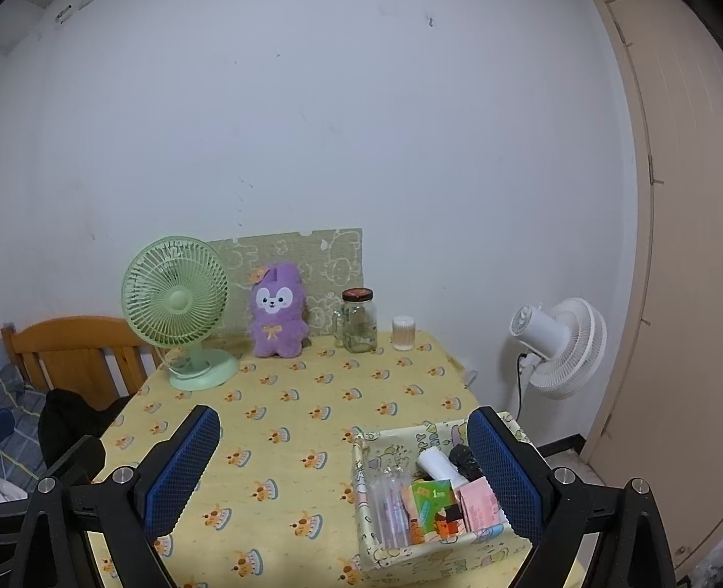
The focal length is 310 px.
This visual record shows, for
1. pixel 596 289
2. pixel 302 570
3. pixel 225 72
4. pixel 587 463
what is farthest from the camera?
pixel 587 463

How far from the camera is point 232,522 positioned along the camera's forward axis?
280mm

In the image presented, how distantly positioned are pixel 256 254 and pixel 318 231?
166 mm

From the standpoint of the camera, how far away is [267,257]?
29.90 inches

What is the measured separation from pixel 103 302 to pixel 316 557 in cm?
91.7

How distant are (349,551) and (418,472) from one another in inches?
5.09

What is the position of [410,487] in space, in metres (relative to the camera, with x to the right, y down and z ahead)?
(0.049, 0.179, 0.248)

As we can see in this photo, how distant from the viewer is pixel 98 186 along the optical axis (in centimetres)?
62.2

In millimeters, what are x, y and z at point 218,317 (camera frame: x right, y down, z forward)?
(-281, 42, 566)

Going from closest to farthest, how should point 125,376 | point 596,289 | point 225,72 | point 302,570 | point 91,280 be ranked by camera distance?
point 302,570 < point 225,72 < point 91,280 < point 125,376 < point 596,289

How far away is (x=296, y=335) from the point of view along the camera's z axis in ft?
2.33

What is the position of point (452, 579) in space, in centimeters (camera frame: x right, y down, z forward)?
(10.0, 28.3, 20.6)

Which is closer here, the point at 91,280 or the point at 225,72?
the point at 225,72

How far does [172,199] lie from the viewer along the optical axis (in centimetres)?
68.0

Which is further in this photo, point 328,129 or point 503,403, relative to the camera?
point 503,403

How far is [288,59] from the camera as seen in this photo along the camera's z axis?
61.8 centimetres

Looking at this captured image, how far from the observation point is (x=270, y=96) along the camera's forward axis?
0.64m

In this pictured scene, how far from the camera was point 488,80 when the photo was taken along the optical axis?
26.82 inches

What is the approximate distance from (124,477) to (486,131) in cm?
93.4

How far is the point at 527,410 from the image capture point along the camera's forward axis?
3.306 feet

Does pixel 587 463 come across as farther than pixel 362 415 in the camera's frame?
Yes

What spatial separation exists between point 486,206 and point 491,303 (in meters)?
0.28

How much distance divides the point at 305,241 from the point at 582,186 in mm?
902
